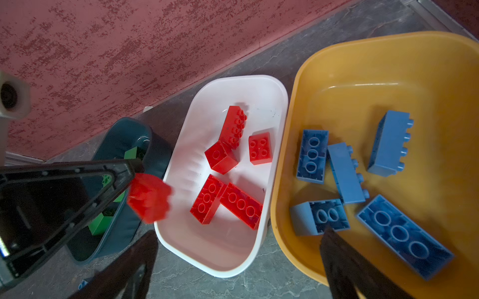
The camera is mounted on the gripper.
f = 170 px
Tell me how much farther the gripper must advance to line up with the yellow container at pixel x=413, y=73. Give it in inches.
6 inches

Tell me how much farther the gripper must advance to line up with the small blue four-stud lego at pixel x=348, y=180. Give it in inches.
3 inches

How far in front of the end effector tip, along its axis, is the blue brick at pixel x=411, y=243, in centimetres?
4 centimetres

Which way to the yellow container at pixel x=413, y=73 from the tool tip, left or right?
right

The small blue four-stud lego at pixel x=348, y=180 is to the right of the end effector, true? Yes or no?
yes

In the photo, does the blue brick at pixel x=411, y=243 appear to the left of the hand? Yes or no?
no

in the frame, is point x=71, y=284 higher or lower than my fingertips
lower

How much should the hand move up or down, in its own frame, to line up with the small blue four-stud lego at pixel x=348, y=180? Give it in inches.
1 inch down

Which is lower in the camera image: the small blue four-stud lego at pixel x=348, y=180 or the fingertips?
the fingertips

